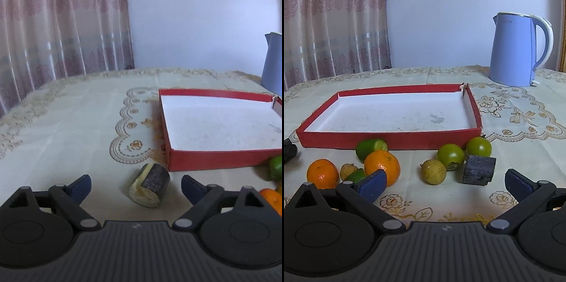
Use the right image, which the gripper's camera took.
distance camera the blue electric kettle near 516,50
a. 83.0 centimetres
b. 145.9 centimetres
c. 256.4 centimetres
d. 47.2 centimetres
d

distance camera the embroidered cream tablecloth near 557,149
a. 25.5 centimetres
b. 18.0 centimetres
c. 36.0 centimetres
a

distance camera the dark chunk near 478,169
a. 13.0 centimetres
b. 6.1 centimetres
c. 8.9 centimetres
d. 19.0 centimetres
d

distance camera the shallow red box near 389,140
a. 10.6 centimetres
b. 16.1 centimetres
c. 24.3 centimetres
c

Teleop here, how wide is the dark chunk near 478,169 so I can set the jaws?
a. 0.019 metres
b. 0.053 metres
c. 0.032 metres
c

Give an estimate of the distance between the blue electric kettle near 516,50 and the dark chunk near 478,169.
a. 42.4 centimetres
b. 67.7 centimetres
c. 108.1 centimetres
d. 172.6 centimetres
a

